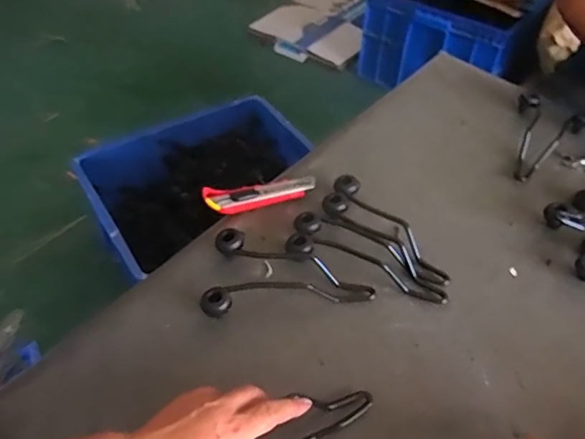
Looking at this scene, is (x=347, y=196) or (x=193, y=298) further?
(x=347, y=196)

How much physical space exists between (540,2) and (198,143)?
4.081 ft

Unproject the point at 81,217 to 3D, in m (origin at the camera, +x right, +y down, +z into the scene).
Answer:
(-0.680, -0.006, 1.730)

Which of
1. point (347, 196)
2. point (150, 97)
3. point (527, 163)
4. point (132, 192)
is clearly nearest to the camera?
point (347, 196)

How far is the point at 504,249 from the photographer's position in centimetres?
70.0

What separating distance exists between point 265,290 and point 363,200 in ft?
0.65

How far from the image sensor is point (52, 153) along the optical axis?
6.149ft

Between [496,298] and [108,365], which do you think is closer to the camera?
[108,365]

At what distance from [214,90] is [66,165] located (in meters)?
0.67

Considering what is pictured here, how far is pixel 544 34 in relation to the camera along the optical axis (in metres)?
1.69

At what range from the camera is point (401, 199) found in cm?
73.7

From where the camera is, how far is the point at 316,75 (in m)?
2.27

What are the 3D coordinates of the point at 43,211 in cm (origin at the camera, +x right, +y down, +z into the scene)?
(-81.8, -2.5, 176.3)

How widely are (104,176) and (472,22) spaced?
132.2 cm

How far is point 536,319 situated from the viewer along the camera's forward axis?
630mm

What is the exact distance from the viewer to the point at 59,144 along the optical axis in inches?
75.24

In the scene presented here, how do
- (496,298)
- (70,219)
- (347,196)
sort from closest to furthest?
(496,298) → (347,196) → (70,219)

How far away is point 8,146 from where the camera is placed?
1.91 m

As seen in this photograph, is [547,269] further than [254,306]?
Yes

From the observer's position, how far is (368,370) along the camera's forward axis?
0.57 m

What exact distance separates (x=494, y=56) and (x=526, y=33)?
119 mm

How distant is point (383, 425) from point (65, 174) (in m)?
1.58

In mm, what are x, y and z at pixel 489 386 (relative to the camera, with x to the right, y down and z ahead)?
(208, 176, 569)
